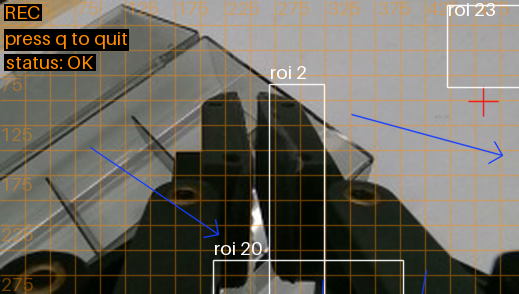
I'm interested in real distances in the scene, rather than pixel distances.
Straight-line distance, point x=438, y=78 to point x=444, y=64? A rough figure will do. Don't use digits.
thirteen millimetres

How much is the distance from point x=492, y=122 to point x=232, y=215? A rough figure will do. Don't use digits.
two hundred twenty-two millimetres

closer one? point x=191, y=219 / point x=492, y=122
point x=191, y=219

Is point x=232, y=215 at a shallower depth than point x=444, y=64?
yes

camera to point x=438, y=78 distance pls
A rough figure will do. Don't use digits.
two hundred seventy-seven millimetres

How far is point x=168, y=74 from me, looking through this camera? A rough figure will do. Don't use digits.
two hundred fifty-five millimetres

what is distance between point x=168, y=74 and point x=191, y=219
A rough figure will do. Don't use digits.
one hundred ninety-eight millimetres

